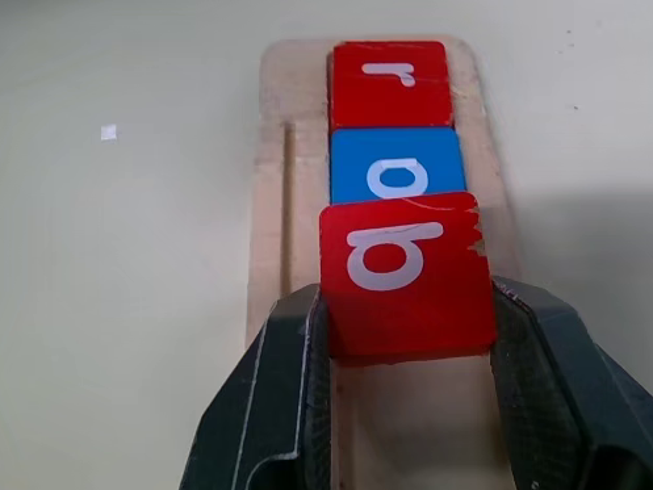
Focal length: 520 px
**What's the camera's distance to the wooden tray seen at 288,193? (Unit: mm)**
Seen from the camera, the wooden tray seen at 288,193 lies at a depth of 128 mm.

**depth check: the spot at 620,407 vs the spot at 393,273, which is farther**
Of the spot at 620,407 and the spot at 393,273, the one with the larger depth is the spot at 393,273.

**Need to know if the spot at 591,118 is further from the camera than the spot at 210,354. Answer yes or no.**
yes

